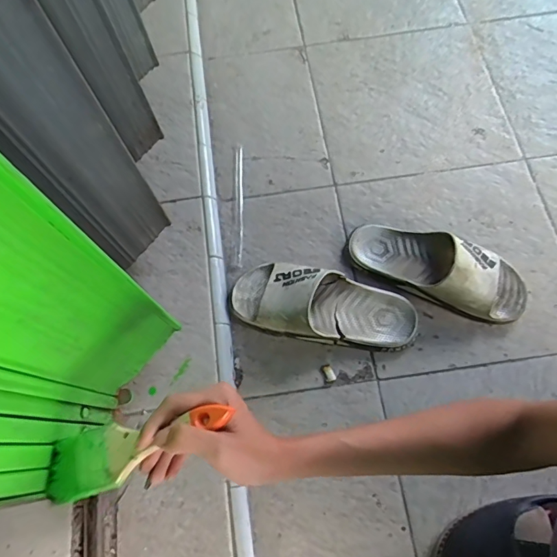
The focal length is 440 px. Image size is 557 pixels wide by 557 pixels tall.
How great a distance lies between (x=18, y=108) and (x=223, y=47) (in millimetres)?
540

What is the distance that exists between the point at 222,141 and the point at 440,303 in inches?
16.38

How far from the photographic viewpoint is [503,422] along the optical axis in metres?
0.36

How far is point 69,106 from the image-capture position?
36.8cm

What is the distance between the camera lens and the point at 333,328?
1.886 ft

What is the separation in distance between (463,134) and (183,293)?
0.50 metres

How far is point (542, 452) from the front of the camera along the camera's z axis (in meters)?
0.35

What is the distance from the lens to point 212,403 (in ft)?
1.11

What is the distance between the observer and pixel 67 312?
1.161 feet

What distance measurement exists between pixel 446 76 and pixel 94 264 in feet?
2.18

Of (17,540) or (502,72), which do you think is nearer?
(17,540)

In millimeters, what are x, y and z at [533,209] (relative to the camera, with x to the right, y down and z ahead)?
(371, -101, 643)

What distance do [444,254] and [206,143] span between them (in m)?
0.40

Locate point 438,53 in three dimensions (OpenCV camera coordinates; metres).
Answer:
(0.275, -0.387, 0.757)

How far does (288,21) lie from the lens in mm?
804

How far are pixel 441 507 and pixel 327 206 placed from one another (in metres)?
0.42

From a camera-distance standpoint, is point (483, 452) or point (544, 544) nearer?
point (483, 452)

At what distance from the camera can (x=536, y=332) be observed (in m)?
0.58

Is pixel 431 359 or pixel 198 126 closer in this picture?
pixel 431 359

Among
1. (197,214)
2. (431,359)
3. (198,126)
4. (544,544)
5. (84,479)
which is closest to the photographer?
(84,479)

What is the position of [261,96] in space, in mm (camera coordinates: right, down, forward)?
(-29, -306, 737)

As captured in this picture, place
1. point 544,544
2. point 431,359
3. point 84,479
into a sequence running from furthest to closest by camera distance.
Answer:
1. point 431,359
2. point 544,544
3. point 84,479

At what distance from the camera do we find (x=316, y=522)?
1.688ft
